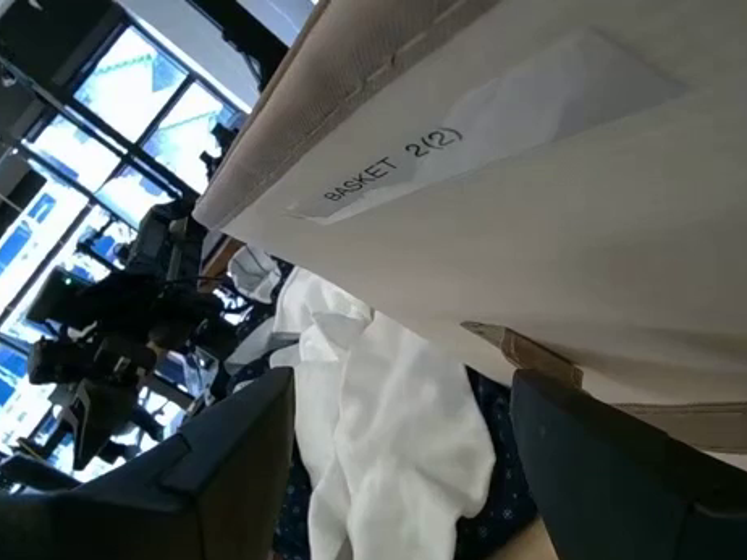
Hey, is the hand aimed at the white garment near (392, 437) to within about 4.8 centimetres?
1. Yes 2. No
Answer:
2
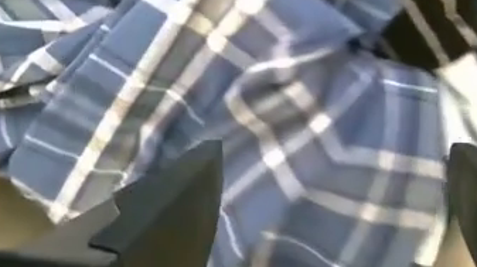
Hey, is the hand aimed at the blue plaid garment near (249, 89) to within about 4 centimetres?
1. Yes 2. No
Answer:
1
